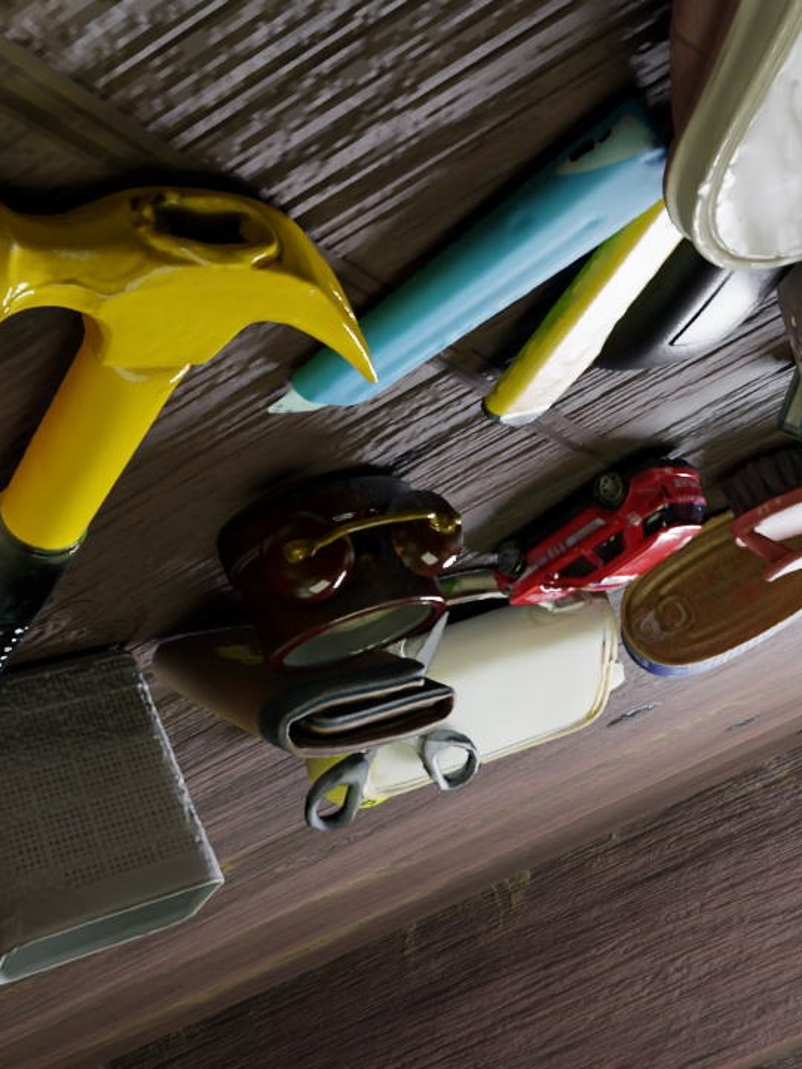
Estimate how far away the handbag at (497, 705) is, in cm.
77.6
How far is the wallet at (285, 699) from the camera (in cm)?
60.4
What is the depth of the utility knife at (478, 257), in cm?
40.8
